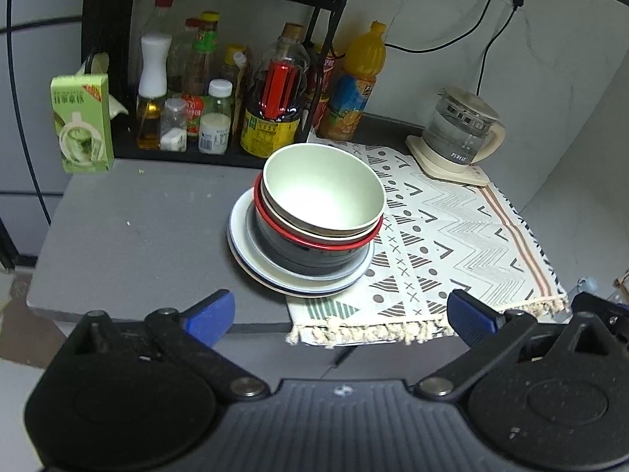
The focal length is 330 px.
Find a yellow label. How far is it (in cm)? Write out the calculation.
Location: (262, 137)
Edges: (241, 132), (293, 140)
Apparent size = √((293 - 241)² + (140 - 132)²) = 53 px
Physical size ≈ 9.1 cm
Distance from the camera = focal length × physical size / apparent size = 330 × 9.1 / 53 = 56.7 cm
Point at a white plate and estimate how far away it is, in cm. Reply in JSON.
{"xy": [301, 286], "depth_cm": 36.9}
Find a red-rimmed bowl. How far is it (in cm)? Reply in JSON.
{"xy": [259, 206], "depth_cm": 34.9}
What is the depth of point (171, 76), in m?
0.462
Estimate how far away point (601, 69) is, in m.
0.793
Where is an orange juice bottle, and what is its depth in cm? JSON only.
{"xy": [366, 55], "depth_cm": 57.9}
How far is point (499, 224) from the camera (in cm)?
69.0
